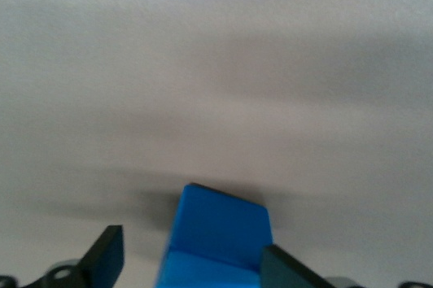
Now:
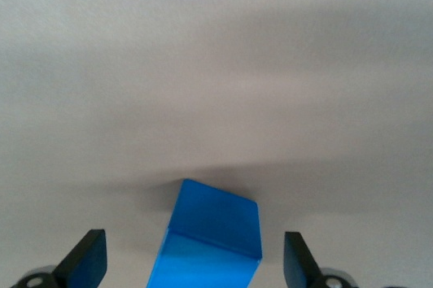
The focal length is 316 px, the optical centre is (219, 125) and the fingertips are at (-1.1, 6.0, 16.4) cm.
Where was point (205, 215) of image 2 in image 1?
[208, 227]
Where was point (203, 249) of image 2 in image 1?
[210, 266]
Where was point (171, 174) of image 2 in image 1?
[174, 180]
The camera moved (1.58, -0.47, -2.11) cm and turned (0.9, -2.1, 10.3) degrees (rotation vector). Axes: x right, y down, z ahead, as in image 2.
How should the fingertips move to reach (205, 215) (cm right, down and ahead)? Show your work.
Same point in image 1: (208, 227)
Lens distortion: small
Without the rotation = (208, 227) rotated by (-0.9, 2.1, -10.3) degrees = (238, 232)
Shift in x = 238 - 205 = 33 px
Pixels from centre = 238 - 219 = 19 px
Depth = (focal length * move right - pixels from centre * move ahead) / shift = (316 * 1.58 - 19 * (-2.11)) / 33 = (499.28 - (-40.09)) / 33 = 539.37 / 33 = 16.3 cm
Right of the camera = (x - centre x) * depth / focal length = (205 - 219) * 16.3 / 316 = -0.7 cm
Down from the camera = (y - centre y) * depth / focal length = (215 - 125) * 16.3 / 316 = 4.6 cm
From the fingertips = (right, down, depth) - fingertips = (-0.7, 4.6, 16.3) - (-1.1, 6.0, 16.4) = (0.4, -1.4, -0.1) cm
Between the fingers? maybe
